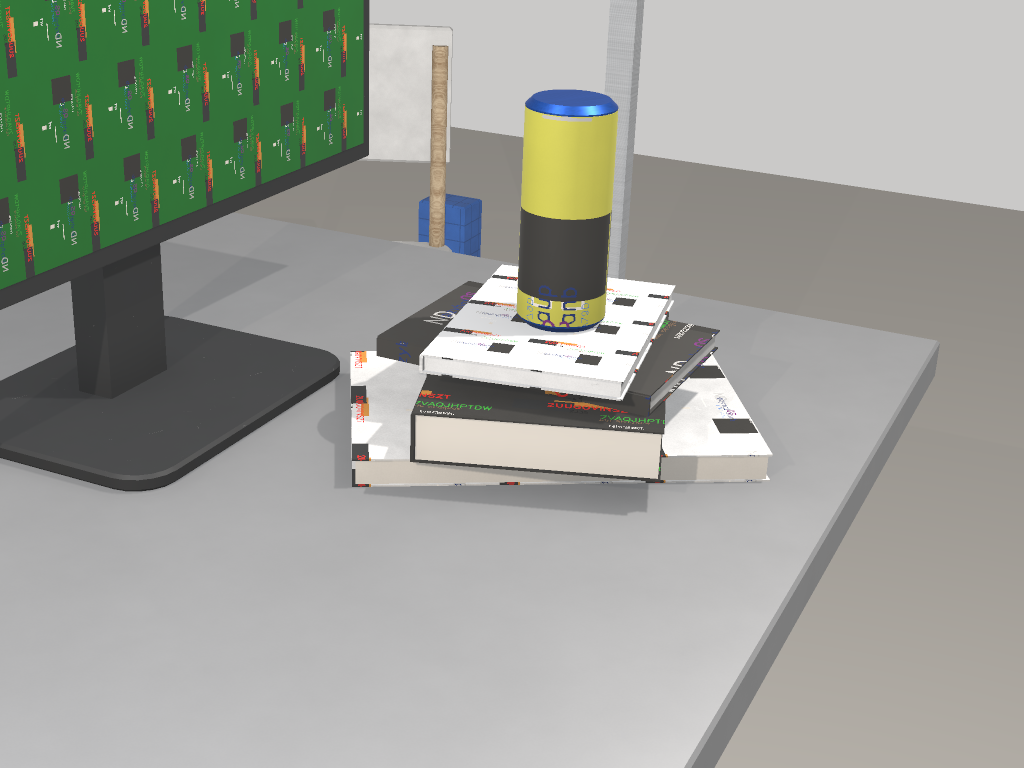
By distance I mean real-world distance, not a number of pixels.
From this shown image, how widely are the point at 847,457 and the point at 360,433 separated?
0.960 feet

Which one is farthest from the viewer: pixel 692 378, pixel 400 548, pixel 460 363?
pixel 692 378

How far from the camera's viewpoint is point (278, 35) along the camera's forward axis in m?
1.001

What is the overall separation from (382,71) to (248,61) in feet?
5.582

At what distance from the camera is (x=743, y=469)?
880 millimetres

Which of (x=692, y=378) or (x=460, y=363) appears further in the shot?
(x=692, y=378)

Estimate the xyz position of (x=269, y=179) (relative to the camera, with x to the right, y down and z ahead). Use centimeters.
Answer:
(-16.3, -13.8, 102.5)

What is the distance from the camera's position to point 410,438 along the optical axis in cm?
84.4

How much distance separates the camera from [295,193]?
469.5 centimetres

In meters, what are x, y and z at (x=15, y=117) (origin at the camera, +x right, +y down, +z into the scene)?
(-0.259, -0.139, 0.794)

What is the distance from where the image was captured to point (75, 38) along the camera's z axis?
82.4cm

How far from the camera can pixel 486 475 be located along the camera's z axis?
864 millimetres

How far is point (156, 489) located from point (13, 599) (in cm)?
12.8

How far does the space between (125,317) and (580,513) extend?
30.9 cm

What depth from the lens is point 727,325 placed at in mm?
1121

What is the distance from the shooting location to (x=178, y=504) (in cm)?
83.0
